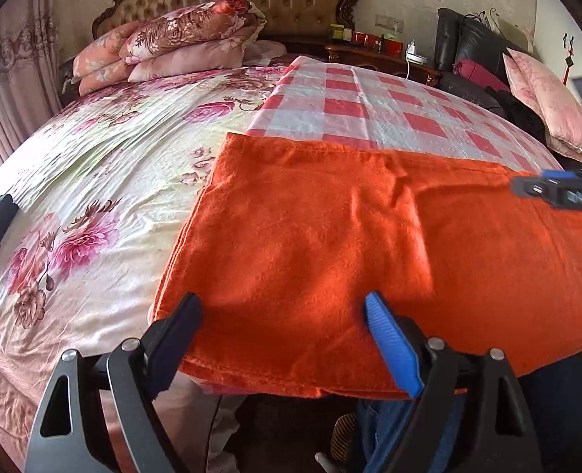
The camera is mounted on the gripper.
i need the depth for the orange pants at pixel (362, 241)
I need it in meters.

About 0.139 m

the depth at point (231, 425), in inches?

About 12.5 in

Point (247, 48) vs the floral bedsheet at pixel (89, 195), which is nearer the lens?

The floral bedsheet at pixel (89, 195)

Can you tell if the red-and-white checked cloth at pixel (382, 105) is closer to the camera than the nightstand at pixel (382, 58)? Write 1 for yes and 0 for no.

1

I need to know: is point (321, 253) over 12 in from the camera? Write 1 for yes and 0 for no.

0

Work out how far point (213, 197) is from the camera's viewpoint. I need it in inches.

About 6.1 in

